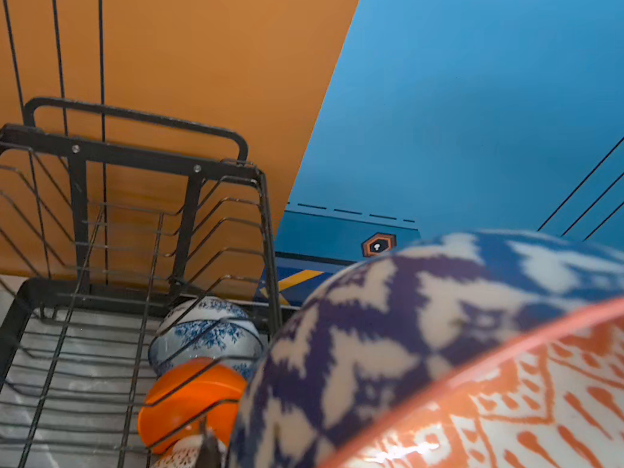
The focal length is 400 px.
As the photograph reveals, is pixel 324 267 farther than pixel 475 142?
Yes

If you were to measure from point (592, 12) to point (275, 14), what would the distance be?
265 millimetres

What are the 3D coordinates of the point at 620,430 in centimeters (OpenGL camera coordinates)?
(7.3, -4.5, -11.6)

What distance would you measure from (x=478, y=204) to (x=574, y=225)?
138 millimetres

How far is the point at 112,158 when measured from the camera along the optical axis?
0.967 feet

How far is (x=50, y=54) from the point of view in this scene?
30.6cm

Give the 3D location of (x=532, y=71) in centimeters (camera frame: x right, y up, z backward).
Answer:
(19.4, 13.9, -41.4)

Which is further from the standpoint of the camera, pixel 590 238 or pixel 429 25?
pixel 590 238

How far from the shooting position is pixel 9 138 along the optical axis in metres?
0.262

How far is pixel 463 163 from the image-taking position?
1.549 ft

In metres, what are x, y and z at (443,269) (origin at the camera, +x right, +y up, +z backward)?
(0.020, -0.005, -0.070)

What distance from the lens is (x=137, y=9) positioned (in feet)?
0.987

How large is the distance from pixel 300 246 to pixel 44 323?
315 millimetres

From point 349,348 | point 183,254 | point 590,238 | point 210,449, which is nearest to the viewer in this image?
point 349,348

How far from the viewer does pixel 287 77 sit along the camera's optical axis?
0.366 meters

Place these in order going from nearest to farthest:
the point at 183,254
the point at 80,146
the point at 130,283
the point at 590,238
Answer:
the point at 80,146
the point at 183,254
the point at 130,283
the point at 590,238

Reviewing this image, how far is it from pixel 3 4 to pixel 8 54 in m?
0.038

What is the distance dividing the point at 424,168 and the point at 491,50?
0.120 m

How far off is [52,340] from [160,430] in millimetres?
178

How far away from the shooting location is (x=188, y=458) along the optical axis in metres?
0.297

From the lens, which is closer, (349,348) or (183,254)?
(349,348)

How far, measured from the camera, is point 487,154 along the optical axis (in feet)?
1.546

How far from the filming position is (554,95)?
0.437 meters
